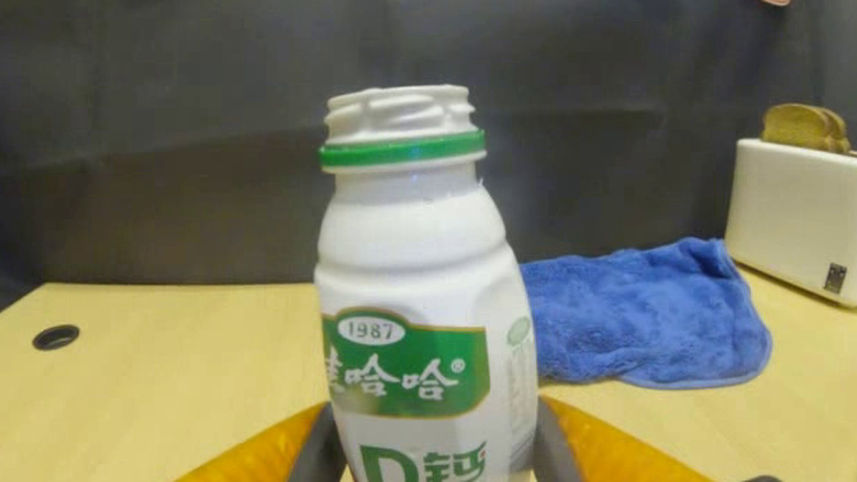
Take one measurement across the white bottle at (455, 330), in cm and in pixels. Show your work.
Actual span ≈ 5.0 cm
Endpoints: (325, 348), (532, 321)
Span in pixels = √((532 - 325)² + (348 - 321)²) = 209 px
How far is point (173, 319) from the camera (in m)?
0.384
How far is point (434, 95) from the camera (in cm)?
9.5
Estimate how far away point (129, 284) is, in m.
0.441
